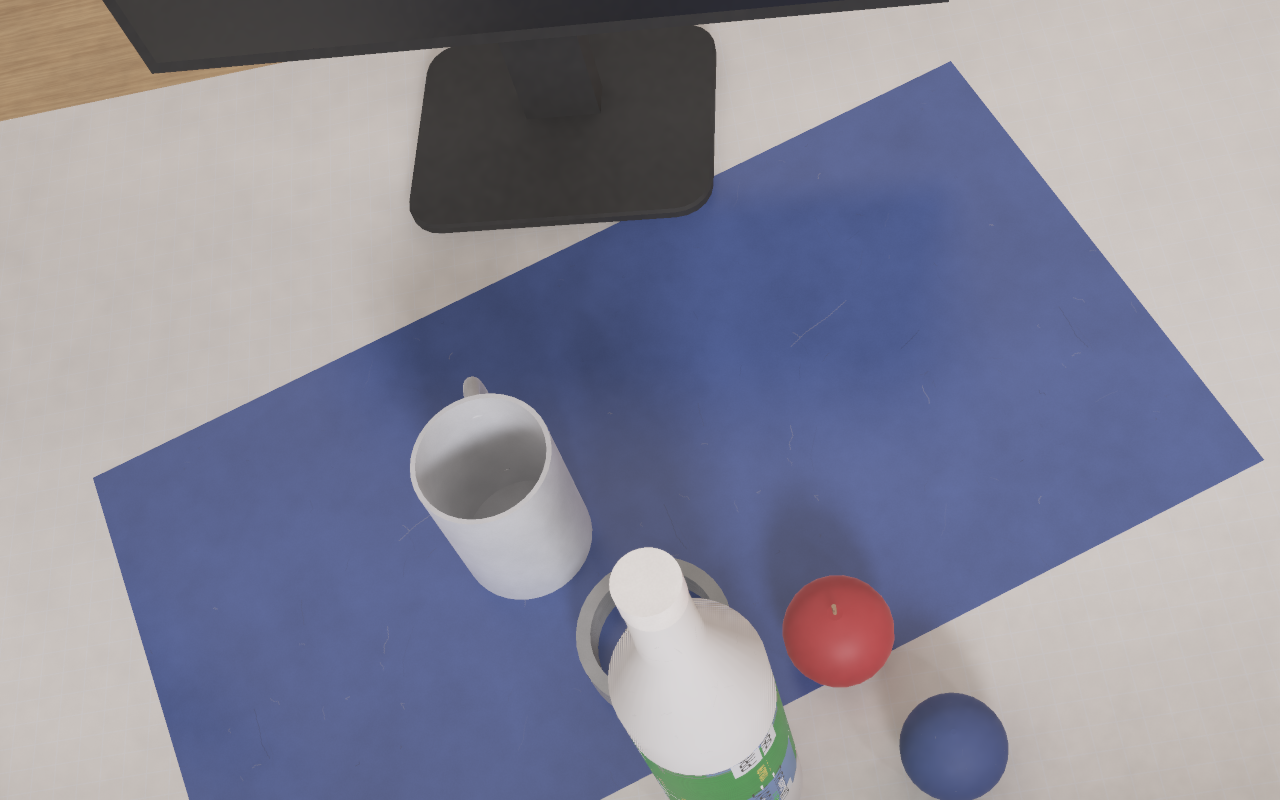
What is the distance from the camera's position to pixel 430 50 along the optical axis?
1199mm

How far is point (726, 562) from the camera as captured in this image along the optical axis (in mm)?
952

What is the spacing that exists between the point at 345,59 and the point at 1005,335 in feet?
1.828

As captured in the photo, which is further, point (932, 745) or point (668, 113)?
point (668, 113)

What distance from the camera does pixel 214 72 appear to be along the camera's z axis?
2405mm

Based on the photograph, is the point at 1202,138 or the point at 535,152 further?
the point at 535,152

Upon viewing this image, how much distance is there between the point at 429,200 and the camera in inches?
43.89

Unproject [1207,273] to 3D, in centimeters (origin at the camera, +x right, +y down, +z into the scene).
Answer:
(36.1, -8.0, 98.9)

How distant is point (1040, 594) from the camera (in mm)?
908

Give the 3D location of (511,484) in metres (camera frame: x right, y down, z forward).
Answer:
(-0.083, 0.054, 0.999)

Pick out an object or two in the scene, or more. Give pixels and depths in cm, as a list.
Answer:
- monitor [493,129]: 113.6 cm
- ball [953,747]: 81.7 cm

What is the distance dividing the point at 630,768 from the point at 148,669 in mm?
321

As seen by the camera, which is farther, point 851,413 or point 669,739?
point 851,413

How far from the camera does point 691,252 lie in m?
1.066

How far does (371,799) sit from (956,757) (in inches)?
13.54

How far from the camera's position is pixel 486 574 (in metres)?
0.936

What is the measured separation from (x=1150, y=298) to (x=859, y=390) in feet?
0.634

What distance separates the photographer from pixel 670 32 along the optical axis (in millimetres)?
1151
